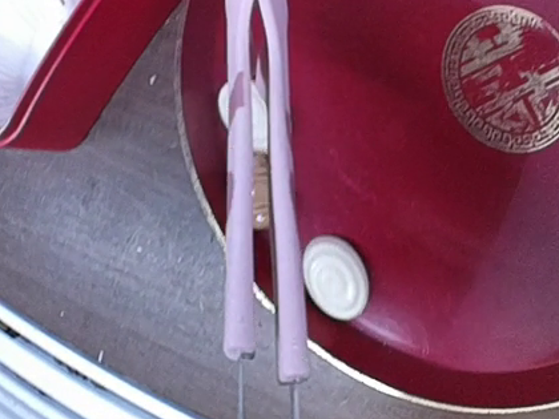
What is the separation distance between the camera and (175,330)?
0.22 meters

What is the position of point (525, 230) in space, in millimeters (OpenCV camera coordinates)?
(114, 9, 189)

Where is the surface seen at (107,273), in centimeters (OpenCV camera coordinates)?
(-9.1, 3.3, 22.6)

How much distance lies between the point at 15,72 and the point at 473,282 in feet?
0.87

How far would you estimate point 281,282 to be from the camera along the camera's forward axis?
84 mm

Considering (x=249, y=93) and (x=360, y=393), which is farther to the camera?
(x=360, y=393)

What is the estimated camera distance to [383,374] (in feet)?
0.61

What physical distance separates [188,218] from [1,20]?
0.509 feet

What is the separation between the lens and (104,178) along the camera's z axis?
223mm

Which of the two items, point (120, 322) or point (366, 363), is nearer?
point (366, 363)

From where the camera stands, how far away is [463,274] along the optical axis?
19.5 centimetres

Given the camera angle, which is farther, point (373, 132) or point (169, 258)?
point (169, 258)

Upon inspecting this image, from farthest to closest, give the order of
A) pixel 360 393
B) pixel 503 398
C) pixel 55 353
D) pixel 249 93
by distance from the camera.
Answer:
1. pixel 55 353
2. pixel 360 393
3. pixel 503 398
4. pixel 249 93

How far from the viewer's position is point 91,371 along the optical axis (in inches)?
9.16

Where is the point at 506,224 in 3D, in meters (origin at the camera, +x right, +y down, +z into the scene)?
(0.105, 0.006, 0.191)

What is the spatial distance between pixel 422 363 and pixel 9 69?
26.7cm

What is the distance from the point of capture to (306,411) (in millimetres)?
214

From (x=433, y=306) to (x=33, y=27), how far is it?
10.09 inches

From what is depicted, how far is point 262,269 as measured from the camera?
0.641 ft

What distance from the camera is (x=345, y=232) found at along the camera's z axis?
0.20 m

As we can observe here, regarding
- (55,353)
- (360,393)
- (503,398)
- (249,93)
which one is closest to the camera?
(249,93)

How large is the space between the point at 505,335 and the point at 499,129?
0.10 m

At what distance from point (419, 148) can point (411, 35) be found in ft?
0.17
